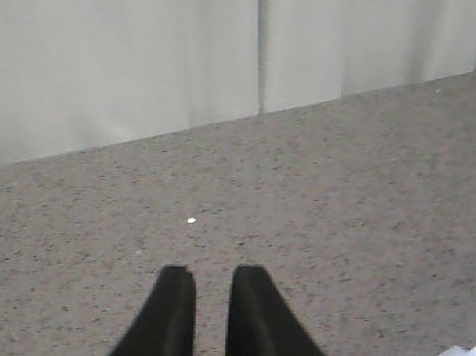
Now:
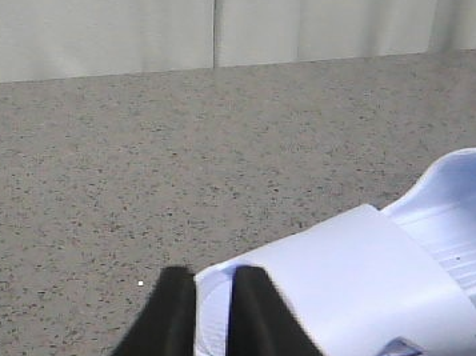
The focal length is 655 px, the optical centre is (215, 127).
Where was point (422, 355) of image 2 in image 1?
out of view
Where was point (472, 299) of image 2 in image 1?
out of view
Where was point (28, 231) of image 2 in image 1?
out of view
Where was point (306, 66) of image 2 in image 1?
[353, 103]
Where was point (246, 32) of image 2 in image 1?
[292, 77]
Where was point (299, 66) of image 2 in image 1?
[346, 103]
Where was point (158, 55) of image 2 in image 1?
[205, 109]
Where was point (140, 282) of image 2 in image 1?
out of view
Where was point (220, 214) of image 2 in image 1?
hidden
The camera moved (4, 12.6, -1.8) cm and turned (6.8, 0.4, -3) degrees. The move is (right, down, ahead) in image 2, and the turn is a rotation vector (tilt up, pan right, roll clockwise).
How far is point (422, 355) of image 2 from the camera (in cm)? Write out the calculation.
In image 1: out of view, so can't triangulate
Depth by eye ≈ 28.2 cm
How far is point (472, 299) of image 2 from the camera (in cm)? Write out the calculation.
In image 1: out of view, so can't triangulate
Depth by eye ≈ 28.7 cm
